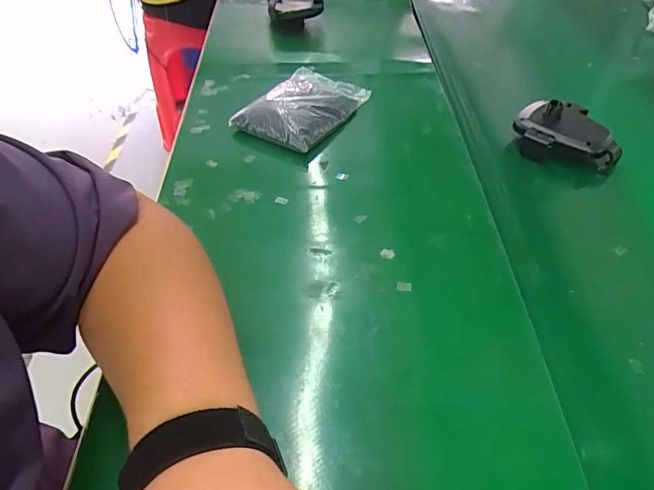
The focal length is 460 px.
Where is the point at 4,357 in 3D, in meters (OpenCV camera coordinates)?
(-0.166, 0.058, 0.238)

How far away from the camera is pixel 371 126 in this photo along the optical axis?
0.580 m

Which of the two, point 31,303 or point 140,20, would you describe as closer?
point 31,303

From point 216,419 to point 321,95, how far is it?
1.449ft

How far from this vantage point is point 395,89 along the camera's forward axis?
63.4 cm

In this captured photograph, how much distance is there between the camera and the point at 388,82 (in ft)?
2.083

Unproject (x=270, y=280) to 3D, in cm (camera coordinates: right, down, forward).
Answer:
(-5.1, 3.2, 41.8)

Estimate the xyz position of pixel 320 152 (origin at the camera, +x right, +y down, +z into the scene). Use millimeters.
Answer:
(-8, -108, 542)

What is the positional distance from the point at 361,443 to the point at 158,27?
125.3 cm

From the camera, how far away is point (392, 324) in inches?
14.71

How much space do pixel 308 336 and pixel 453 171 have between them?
0.254 m

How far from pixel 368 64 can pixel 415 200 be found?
26.4 cm

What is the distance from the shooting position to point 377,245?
43.3 cm

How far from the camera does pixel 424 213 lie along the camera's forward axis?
46.0cm

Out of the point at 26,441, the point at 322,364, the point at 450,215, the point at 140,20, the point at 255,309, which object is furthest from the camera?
the point at 140,20

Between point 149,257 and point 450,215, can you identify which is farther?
point 450,215

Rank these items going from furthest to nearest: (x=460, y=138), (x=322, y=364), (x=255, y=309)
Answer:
(x=460, y=138), (x=255, y=309), (x=322, y=364)

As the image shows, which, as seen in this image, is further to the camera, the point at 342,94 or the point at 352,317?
the point at 342,94

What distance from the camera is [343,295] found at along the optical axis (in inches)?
15.53

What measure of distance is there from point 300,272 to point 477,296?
155mm

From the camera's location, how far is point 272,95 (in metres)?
0.570

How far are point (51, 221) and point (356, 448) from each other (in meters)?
0.235

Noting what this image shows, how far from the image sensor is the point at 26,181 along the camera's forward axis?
25.1cm
